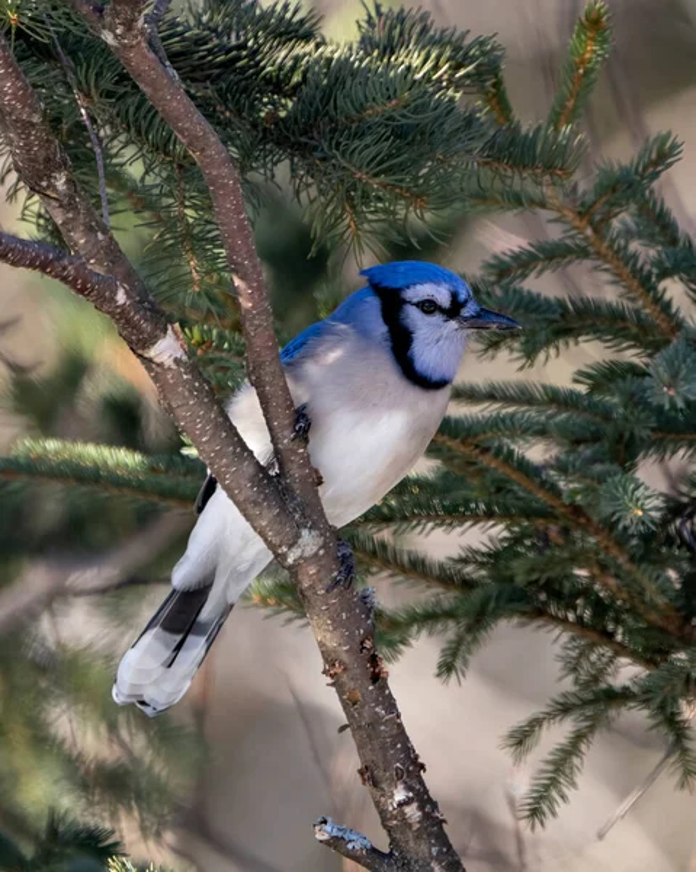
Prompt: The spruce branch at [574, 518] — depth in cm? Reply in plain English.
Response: 78.2 centimetres or so.

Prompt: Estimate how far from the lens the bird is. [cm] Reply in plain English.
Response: It's roughly 84.6 centimetres from the lens.

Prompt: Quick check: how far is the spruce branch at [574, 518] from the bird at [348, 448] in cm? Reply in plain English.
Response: Around 11.8 centimetres, point to point.

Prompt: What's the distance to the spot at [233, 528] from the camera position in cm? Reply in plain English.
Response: Approximately 89.3 centimetres.

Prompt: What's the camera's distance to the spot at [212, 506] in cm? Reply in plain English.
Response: The spot at [212, 506] sits about 87.1 centimetres away.

